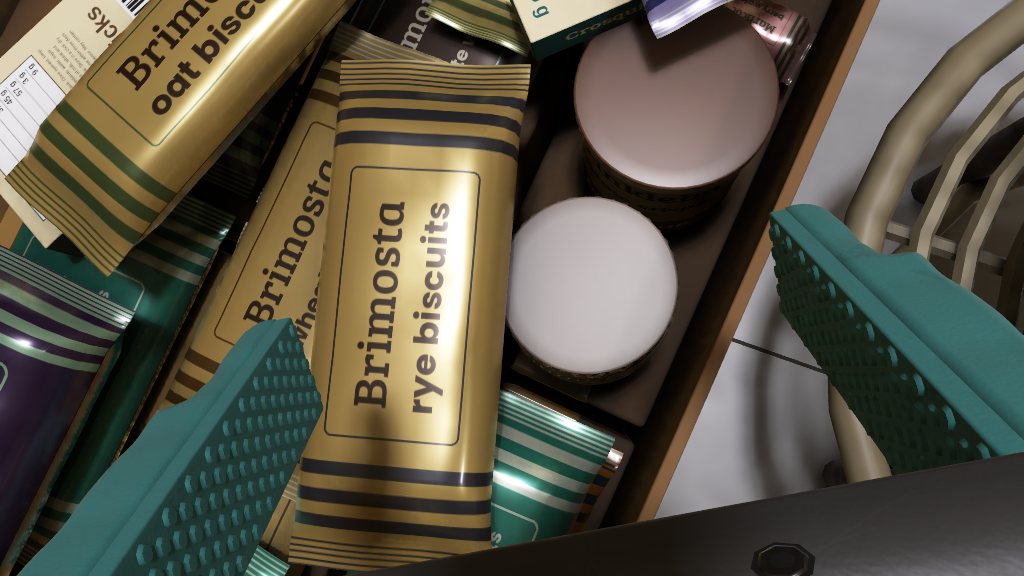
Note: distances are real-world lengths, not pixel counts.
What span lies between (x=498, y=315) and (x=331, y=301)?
0.063 metres

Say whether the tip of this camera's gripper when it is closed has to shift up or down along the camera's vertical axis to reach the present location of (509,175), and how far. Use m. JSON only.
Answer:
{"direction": "up", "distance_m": 0.049}

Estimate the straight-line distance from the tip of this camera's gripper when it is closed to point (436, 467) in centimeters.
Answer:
13.3

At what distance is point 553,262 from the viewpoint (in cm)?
33.9

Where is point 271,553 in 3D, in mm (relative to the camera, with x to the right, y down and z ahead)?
(-105, 116, 369)

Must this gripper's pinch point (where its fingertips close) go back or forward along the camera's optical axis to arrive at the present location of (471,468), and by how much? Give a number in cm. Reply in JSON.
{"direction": "forward", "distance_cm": 11.8}

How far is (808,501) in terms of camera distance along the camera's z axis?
7.1 centimetres

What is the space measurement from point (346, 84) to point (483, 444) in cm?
15.5

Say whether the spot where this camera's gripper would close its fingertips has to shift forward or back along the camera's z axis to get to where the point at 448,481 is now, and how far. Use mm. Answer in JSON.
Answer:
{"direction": "forward", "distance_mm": 115}

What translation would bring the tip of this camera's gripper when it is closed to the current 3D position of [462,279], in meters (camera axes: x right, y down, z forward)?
(-0.023, -0.009, 0.124)

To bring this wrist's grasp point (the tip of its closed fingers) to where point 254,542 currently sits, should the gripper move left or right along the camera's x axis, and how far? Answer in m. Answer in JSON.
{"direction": "left", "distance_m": 0.050}

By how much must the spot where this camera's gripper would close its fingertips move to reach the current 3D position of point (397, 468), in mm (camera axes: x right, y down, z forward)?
(-46, 59, 117)

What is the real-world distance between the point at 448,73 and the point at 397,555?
0.619 ft

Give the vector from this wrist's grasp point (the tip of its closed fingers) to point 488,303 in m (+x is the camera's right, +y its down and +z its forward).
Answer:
(-0.014, 0.000, 0.126)

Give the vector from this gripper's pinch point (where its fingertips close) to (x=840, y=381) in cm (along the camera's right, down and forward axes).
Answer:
(5.1, 1.0, -4.2)

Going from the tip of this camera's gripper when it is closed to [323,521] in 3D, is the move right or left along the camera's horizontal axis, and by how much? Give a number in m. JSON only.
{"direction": "left", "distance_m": 0.075}

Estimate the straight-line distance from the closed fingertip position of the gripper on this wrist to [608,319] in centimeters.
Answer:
15.2

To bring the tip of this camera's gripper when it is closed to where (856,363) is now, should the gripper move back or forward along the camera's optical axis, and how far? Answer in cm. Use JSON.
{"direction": "back", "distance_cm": 5.3}

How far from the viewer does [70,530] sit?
4.71 inches

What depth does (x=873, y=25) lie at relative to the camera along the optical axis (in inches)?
28.58
